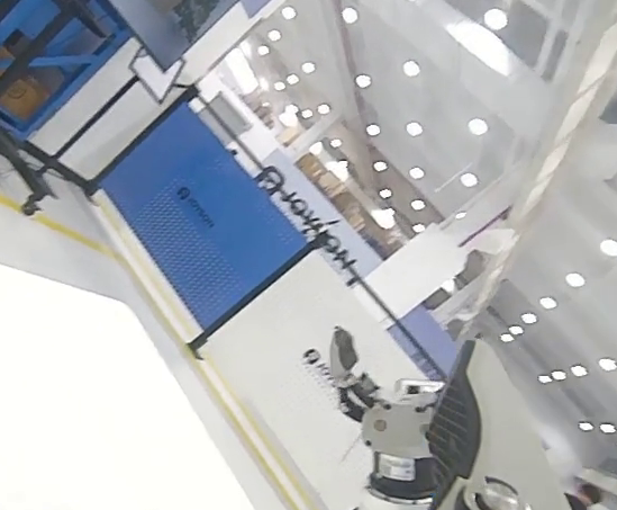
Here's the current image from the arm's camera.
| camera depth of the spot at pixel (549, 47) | 5.22 meters |
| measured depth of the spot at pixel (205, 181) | 4.13 meters |
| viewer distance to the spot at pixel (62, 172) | 3.91 meters |
